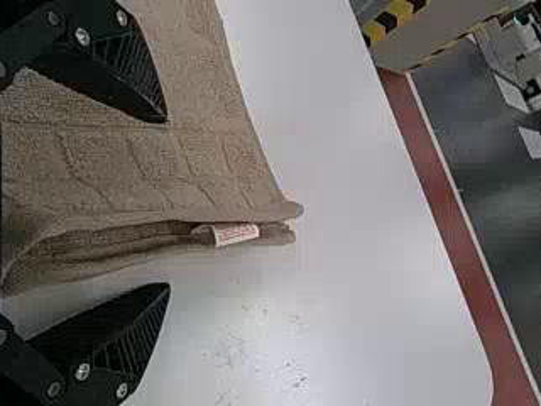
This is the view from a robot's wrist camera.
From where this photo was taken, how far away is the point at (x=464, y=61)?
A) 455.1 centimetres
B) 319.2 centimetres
A
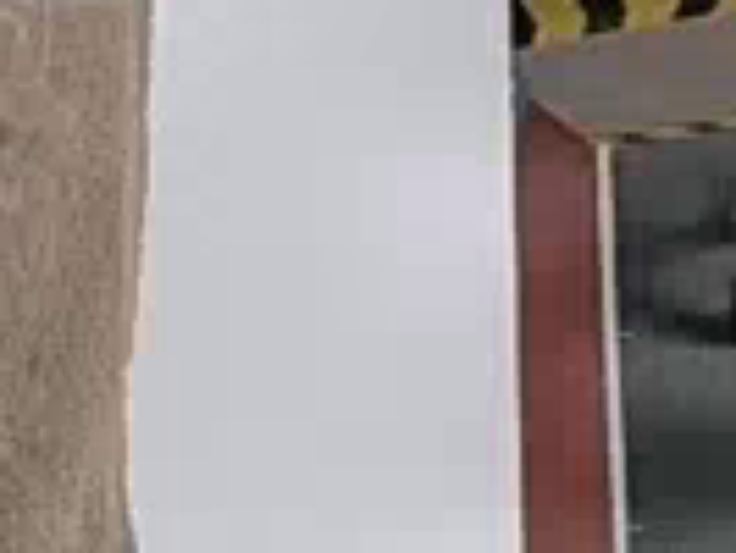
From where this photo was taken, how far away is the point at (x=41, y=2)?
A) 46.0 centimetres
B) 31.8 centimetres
B
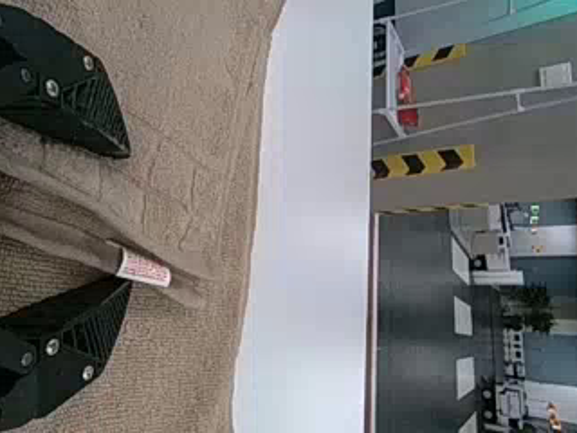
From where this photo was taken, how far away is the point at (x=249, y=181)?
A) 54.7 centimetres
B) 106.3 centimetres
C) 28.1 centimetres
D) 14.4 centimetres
C
